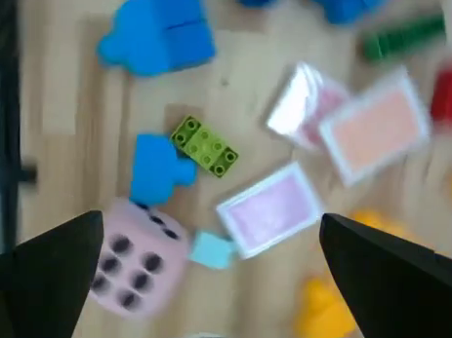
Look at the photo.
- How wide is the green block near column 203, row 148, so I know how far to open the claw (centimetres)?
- approximately 3.2 centimetres
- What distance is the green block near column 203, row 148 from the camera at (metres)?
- approximately 0.300 metres
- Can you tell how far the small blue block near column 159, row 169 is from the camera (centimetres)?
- approximately 29.1 centimetres
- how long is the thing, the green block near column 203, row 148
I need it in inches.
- approximately 2.5 inches
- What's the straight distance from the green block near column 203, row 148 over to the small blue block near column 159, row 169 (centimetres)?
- approximately 4.6 centimetres
